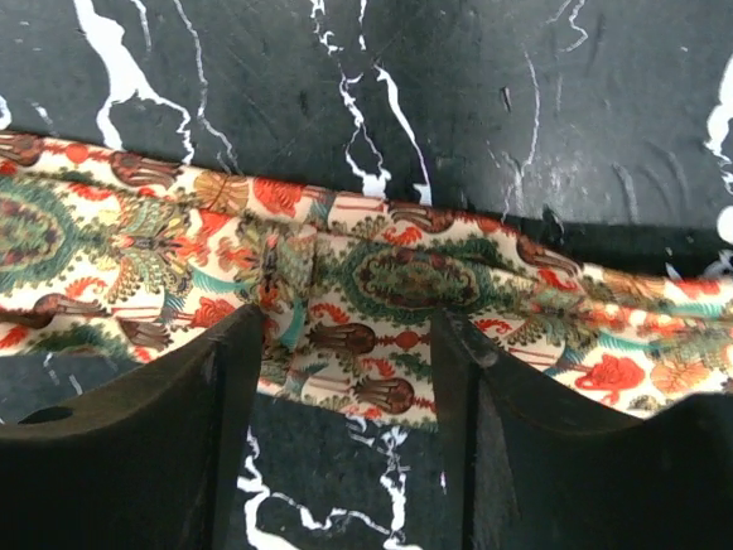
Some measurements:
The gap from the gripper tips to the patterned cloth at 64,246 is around 74 millimetres.
